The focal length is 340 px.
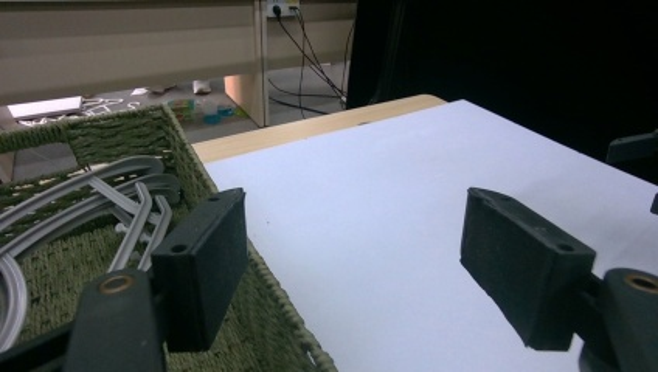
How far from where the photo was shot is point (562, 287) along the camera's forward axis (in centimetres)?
6.9

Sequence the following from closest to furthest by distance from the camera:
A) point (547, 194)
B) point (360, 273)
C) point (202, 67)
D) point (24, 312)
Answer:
point (24, 312) → point (360, 273) → point (547, 194) → point (202, 67)

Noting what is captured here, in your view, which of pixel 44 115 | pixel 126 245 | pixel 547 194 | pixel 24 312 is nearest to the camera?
pixel 24 312

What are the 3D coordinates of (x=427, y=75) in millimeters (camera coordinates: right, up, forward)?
(411, 464, 1402)

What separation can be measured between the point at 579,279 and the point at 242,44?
1727 mm

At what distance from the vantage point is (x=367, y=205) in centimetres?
42.3

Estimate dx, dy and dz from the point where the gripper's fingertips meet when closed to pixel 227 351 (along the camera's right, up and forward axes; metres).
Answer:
(-0.089, -0.122, 0.148)

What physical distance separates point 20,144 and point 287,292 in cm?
26.9

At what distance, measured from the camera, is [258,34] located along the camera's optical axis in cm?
157.9

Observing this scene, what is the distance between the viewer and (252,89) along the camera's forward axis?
1828 mm

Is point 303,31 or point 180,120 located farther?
point 180,120

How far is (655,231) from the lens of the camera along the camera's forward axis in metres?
0.42

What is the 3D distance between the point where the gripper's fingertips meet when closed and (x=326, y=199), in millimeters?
313

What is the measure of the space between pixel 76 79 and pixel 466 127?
1.43 meters

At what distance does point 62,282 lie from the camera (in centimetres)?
29.9

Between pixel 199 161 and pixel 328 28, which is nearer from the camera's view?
pixel 199 161

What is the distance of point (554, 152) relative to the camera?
563 millimetres

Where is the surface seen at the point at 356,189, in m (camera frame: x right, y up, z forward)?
(0.036, -0.005, 0.446)

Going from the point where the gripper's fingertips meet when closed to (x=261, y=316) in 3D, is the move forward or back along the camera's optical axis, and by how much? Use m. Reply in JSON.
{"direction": "forward", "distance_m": 0.097}

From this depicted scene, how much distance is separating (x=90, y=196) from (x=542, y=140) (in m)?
0.68

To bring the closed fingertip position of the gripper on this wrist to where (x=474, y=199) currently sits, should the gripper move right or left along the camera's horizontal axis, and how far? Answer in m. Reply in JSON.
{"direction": "right", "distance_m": 0.032}

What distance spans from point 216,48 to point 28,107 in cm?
104.6

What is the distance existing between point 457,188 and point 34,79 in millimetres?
1520

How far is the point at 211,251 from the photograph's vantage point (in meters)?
0.08

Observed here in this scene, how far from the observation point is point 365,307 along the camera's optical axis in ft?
1.01

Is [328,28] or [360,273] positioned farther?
[328,28]

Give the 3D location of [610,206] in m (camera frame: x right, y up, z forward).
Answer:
(0.383, -0.028, 0.454)
